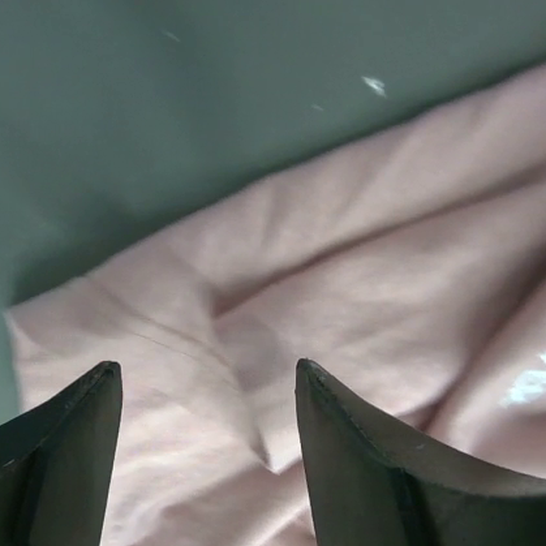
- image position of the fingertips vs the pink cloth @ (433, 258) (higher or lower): Lower.
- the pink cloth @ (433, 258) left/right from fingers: 7 cm right.
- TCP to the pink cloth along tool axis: 3 cm.
